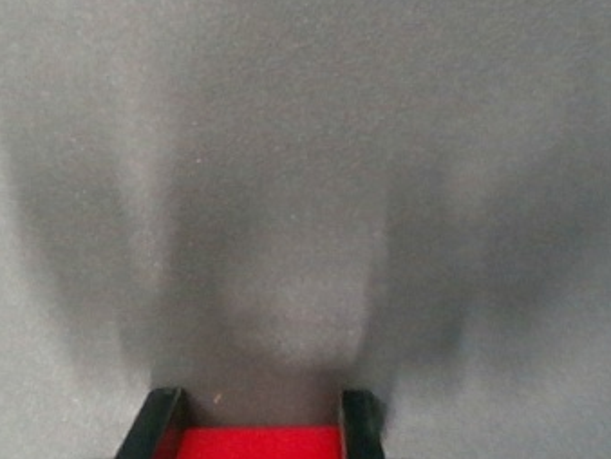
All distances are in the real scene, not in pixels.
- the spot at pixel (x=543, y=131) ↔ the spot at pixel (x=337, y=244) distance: 0.05 meters
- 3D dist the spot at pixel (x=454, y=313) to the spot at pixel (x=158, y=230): 0.06 meters
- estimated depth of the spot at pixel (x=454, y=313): 0.15 meters
